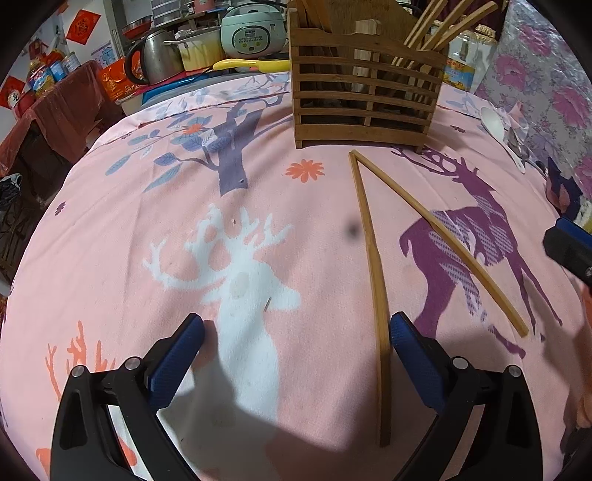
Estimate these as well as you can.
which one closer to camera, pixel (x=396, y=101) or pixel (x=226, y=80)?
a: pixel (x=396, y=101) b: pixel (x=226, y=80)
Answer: a
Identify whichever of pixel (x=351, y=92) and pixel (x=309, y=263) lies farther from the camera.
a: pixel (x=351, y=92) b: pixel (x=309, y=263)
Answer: a
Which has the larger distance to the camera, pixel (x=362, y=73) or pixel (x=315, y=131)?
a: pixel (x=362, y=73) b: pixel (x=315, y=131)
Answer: b
